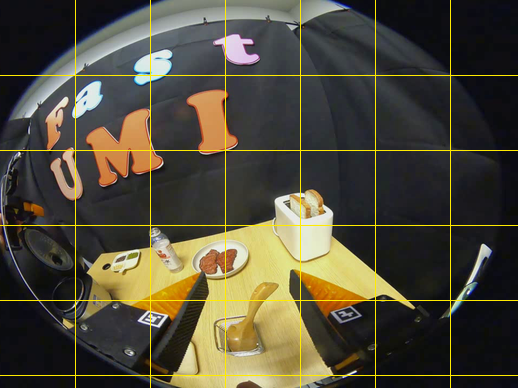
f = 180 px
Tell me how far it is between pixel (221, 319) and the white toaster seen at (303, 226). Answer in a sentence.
Measured point to point, pixel (221, 319) and the white toaster seen at (303, 226) are 341 millimetres apart.
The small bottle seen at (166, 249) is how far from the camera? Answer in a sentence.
The z-distance from the camera to the small bottle seen at (166, 249) is 474 millimetres.
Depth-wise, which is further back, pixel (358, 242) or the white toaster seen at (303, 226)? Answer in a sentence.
In this photo, of pixel (358, 242) and the white toaster seen at (303, 226), the more distant one is pixel (358, 242).
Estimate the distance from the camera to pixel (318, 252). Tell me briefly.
The image puts pixel (318, 252) at a depth of 459 millimetres.
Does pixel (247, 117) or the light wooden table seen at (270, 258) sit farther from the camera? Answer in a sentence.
Between pixel (247, 117) and the light wooden table seen at (270, 258), the object deeper in the scene is pixel (247, 117).
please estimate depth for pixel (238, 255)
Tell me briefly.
Pixel (238, 255) appears at a camera distance of 562 millimetres.
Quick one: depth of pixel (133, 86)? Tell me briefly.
The range from the camera to pixel (133, 86) is 460 millimetres.
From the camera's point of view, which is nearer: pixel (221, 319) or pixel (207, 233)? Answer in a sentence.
Of pixel (221, 319) and pixel (207, 233), the camera is closer to pixel (221, 319).
